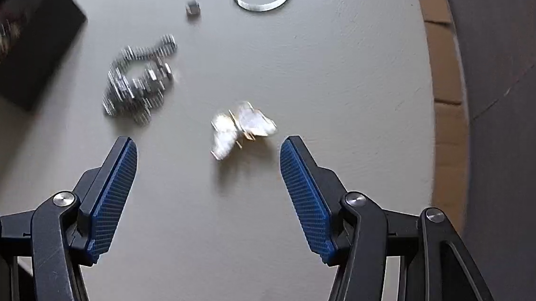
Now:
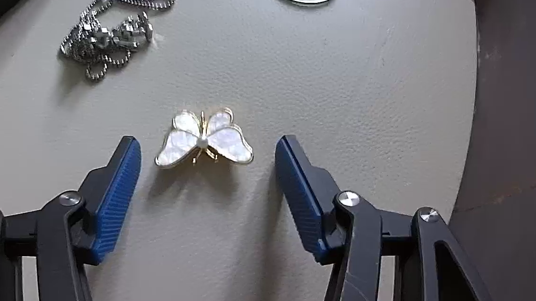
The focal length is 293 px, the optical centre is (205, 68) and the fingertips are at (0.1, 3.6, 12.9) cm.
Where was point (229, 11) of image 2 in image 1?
[220, 36]
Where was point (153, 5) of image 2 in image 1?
[161, 52]
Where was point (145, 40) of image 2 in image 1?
[168, 79]
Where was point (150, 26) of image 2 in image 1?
[167, 66]
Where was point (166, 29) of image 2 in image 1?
[180, 67]
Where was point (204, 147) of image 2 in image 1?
[242, 135]
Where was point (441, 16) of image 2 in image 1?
out of view
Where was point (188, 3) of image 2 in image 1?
[187, 41]
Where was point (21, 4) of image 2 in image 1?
[48, 87]
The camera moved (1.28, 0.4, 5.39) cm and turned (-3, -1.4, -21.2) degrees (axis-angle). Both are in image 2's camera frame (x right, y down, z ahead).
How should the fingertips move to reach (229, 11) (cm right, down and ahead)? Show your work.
In image 1: (220, 36)
Lens distortion: small
Without the rotation = (220, 36) rotated by (3, 1.4, 21.2) degrees = (241, 30)
Disparity in y = 30 - 11 = 19 px
Pixels from centre = 30 - 68 = -38 px
Depth = (focal length · move down - pixels from centre · move ahead) / disparity = (293 · 0.4 - (-38) · 5.39) / 19 = (117.2 - (-204.82)) / 19 = 322.02 / 19 = 16.9 cm
Right of the camera = (x - centre x) · depth / focal length = (229 - 205) · 16.9 / 293 = 1.4 cm
Down from the camera = (y - centre y) · depth / focal length = (11 - 68) · 16.9 / 293 = -3.3 cm
Offset = (right, down, depth) - fingertips = (1.4, -3.3, 16.9) - (0.1, 3.6, 12.9) = (1.3, -6.9, 4.0) cm
Would closing now pinch that exact spot? no
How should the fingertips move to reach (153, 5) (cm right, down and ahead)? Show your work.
In image 1: (161, 52)
Lens distortion: too large to triangulate
Depth ≈ 18.2 cm
Right of the camera ≈ -3.4 cm
Down from the camera ≈ -4.0 cm
Offset = (right, down, depth) - fingertips = (-3.4, -4.0, 18.2) - (0.1, 3.6, 12.9) = (-3.5, -7.6, 5.3) cm
Would closing now pinch that exact spot? no
